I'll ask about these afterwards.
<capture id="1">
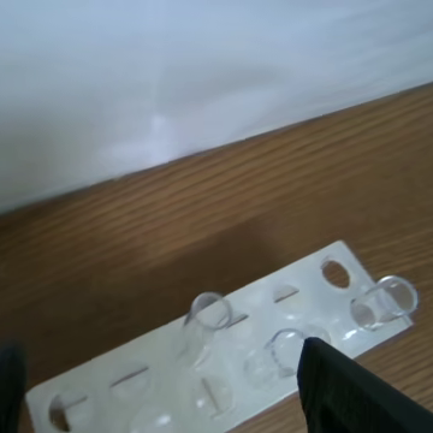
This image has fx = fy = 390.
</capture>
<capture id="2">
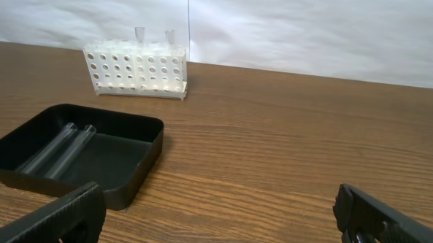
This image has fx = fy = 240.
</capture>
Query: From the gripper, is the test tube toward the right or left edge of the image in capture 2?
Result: left
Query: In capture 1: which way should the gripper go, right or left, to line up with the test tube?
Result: right
